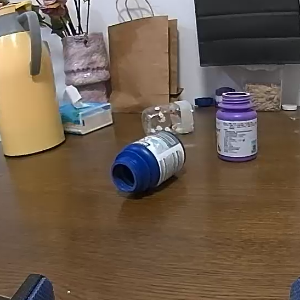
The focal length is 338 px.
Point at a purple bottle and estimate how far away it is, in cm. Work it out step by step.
Pixel: (236, 126)
Edges: (236, 91), (237, 162)
Size in the image = √((237 - 236)² + (162 - 91)²) = 71 px
Physical size ≈ 10.6 cm
Distance from the camera = focal length × physical size / size in the image = 338 × 10.6 / 71 = 50.5 cm
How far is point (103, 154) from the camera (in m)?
0.588
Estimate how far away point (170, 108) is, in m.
0.668
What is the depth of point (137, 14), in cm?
88.0
